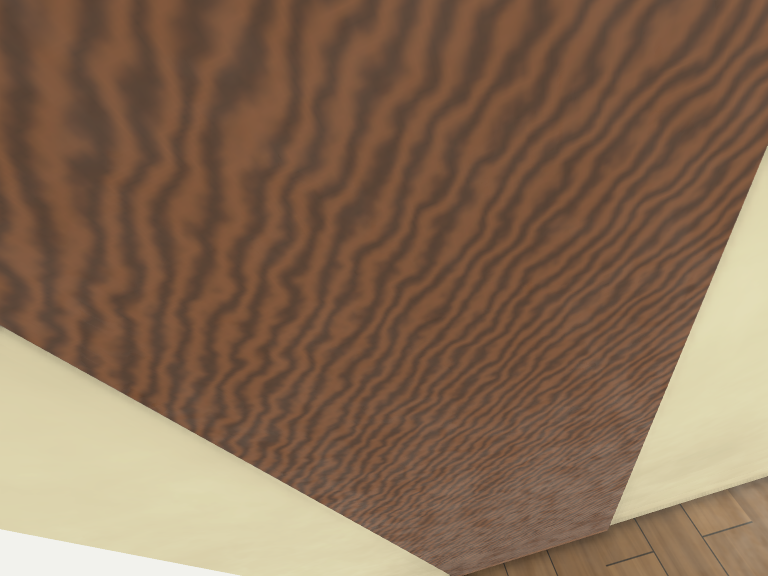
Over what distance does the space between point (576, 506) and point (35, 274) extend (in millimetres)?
969

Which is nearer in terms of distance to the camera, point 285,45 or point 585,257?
point 285,45

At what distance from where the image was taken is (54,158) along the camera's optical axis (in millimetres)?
167

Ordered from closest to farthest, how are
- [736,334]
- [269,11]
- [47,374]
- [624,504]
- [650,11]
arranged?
[269,11] → [650,11] → [47,374] → [736,334] → [624,504]

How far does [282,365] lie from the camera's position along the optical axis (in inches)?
11.69

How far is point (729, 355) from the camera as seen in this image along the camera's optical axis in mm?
471

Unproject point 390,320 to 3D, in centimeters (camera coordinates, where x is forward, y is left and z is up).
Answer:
(28.6, -0.5, -2.4)

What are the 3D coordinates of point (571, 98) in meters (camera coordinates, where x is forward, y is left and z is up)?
(0.195, -0.093, 0.094)

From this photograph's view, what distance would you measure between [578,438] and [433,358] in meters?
0.338

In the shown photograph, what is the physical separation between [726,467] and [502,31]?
1.154 m

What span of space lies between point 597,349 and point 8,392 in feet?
1.564

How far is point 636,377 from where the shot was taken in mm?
438

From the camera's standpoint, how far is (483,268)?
267 mm

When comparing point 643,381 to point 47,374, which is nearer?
point 47,374

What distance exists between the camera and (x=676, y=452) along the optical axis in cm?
72.4

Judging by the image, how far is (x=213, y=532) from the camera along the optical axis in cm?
53.7

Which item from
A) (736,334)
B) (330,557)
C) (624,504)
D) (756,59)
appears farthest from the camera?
(624,504)

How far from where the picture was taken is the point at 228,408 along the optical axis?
0.322 m

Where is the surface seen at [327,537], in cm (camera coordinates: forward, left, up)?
(65.8, 9.5, -41.8)

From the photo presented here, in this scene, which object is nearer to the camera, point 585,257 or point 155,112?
point 155,112

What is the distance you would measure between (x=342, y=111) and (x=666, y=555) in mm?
1397

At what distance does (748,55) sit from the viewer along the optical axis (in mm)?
198

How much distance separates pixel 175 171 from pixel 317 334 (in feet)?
0.461
